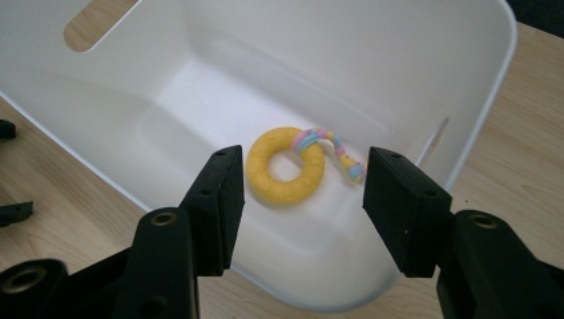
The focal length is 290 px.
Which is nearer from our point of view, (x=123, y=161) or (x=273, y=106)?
(x=123, y=161)

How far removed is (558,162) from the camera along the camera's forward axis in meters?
0.257

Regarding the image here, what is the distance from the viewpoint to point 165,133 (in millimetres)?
288

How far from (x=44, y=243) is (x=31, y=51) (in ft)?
0.583

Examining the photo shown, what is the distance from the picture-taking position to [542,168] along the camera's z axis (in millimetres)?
257

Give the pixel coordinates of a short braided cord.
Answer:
(346, 162)

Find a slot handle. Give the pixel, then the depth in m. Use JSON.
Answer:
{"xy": [100, 23], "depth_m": 0.353}

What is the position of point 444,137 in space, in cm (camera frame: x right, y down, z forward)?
(8.9, -1.2, 15.6)

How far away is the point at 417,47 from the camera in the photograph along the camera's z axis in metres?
0.199

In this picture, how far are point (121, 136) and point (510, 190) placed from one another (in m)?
0.356

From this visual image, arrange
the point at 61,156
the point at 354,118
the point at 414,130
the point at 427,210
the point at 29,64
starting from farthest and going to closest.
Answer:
1. the point at 61,156
2. the point at 354,118
3. the point at 414,130
4. the point at 29,64
5. the point at 427,210

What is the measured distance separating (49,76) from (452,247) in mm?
263

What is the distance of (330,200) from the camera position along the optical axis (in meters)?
0.256

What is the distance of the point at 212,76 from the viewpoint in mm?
307

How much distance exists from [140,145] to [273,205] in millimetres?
144

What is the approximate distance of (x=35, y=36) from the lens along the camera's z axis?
0.632ft

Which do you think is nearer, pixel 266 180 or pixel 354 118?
pixel 266 180

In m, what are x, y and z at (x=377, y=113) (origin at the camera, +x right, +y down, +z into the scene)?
(0.089, -0.043, 0.270)

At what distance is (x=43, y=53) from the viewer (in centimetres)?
20.0
